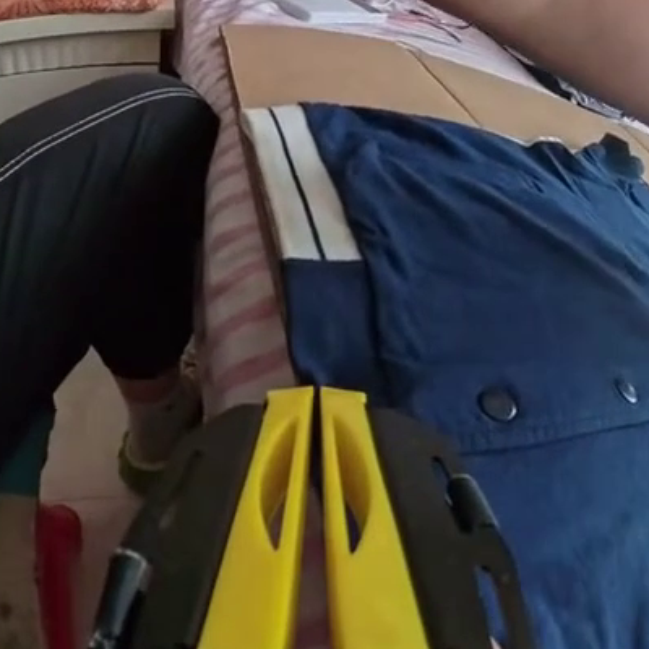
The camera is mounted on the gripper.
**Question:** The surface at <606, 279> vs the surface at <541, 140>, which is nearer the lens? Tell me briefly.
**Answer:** The surface at <606, 279>.

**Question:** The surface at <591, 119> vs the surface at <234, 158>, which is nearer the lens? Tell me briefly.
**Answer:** The surface at <234, 158>.

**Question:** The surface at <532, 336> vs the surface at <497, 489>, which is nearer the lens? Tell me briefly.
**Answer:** The surface at <497, 489>.

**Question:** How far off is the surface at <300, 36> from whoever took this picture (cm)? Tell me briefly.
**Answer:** 60.9cm from the camera.

